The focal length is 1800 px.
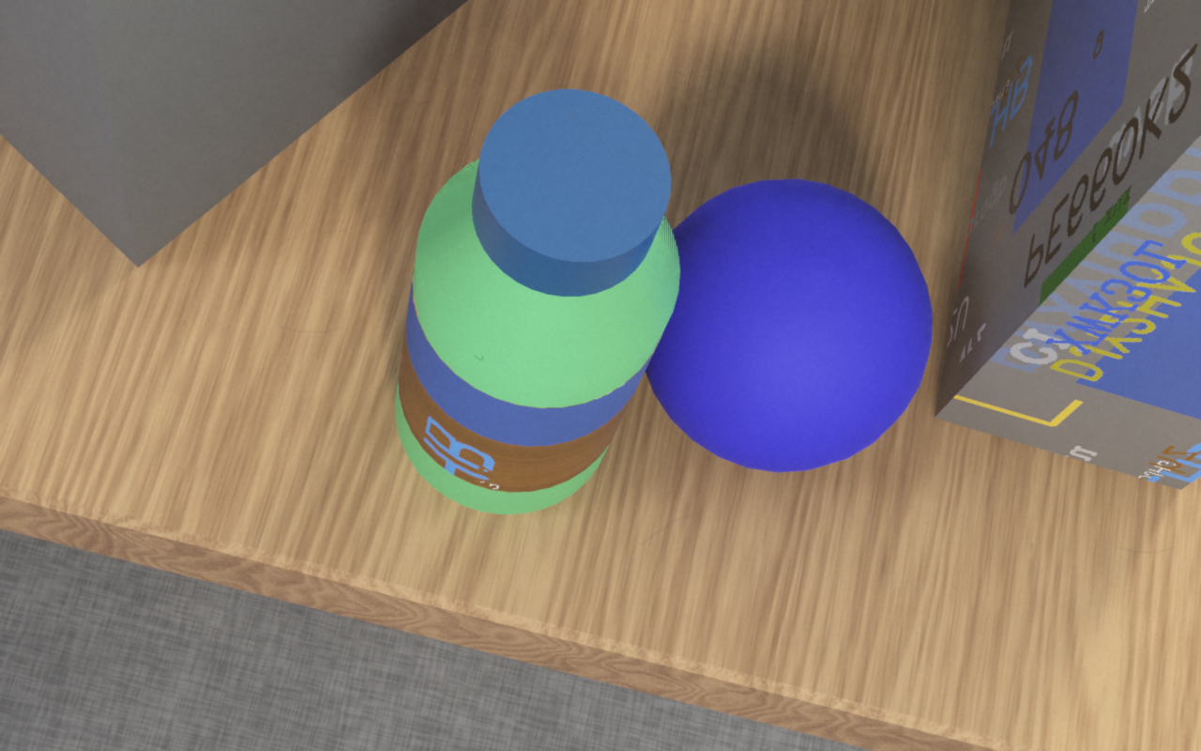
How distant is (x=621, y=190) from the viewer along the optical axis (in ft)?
0.914

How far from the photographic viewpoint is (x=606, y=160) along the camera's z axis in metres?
0.280

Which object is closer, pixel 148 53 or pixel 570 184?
pixel 570 184

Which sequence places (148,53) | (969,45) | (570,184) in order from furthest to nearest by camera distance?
(969,45) → (148,53) → (570,184)

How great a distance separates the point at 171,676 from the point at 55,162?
66.3 cm

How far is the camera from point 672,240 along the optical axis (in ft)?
1.015

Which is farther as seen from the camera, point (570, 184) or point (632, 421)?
point (632, 421)

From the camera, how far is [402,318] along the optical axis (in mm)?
379

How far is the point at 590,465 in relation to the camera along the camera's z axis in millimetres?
357

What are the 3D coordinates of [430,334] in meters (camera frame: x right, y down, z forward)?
(-0.029, -0.007, 0.308)

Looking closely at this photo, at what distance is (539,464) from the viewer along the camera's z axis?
0.338 metres

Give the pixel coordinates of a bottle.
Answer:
[536, 302]

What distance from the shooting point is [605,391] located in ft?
1.018

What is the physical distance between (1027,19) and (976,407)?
0.094m

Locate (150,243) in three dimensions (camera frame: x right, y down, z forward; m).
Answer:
(-0.092, -0.027, 0.370)

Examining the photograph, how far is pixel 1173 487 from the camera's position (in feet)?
1.283

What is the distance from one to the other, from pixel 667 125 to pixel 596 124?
12.6 centimetres
